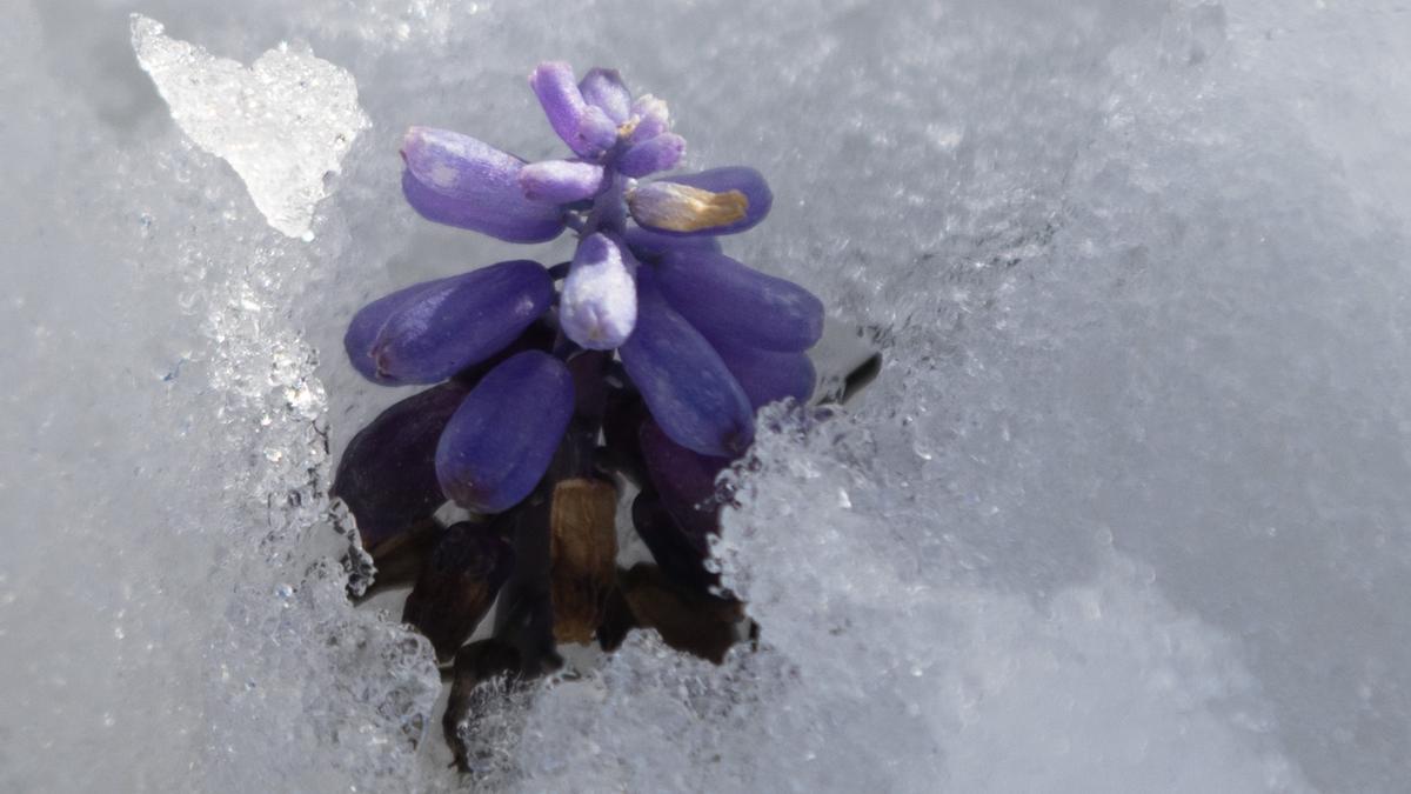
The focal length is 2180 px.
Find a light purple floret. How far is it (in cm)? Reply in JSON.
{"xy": [684, 379], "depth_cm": 6.8}
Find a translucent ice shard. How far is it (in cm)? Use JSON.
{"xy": [260, 117], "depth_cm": 8.0}
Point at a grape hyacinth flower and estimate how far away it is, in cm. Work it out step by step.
Pixel: (572, 373)
Edge pixels: (447, 718), (650, 97)
Apparent span = √((650 − 447)² + (718 − 97)²) = 653 px
Actual span ≈ 2.1 cm
Distance = focal length × actual span ÷ apparent span = 2180 × 2.1 ÷ 653 = 7.0 cm
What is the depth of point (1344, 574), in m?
0.07
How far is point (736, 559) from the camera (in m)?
0.07
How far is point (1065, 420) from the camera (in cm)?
7.3
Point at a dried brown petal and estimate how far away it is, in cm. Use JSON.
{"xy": [581, 555], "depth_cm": 7.0}
